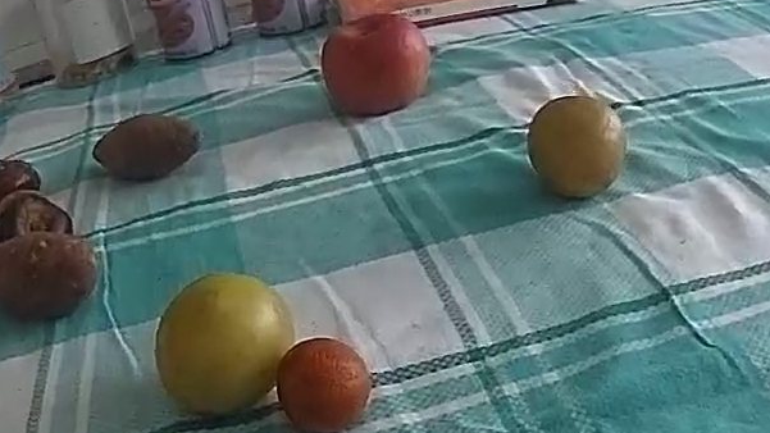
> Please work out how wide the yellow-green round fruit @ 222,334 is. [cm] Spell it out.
five centimetres
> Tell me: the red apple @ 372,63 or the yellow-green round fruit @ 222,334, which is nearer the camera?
the yellow-green round fruit
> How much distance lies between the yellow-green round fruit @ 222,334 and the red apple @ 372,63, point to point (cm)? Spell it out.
twenty-five centimetres
